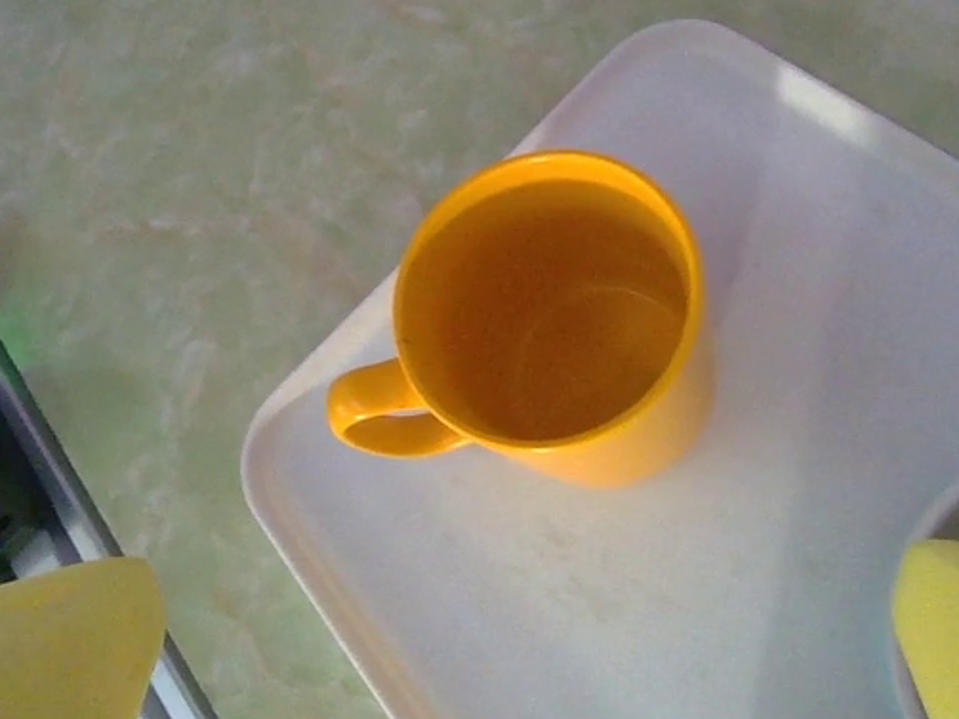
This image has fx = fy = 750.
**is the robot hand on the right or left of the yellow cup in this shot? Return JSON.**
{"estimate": "left"}

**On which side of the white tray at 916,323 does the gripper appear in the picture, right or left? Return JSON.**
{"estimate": "left"}

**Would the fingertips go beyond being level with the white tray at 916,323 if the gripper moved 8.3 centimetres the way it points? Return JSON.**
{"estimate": false}

